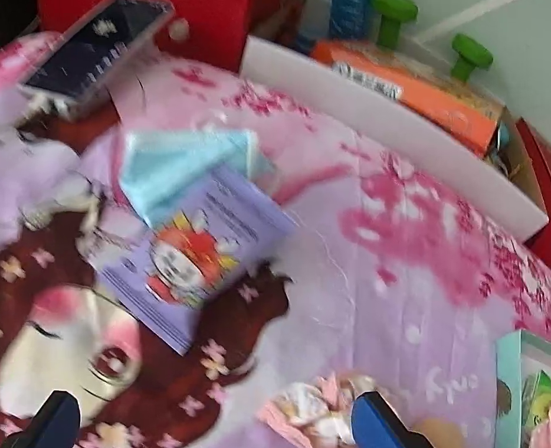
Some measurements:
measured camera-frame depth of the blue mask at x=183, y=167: 0.223 meters
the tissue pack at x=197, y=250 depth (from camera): 0.198 meters
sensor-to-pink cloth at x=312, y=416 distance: 0.163 meters
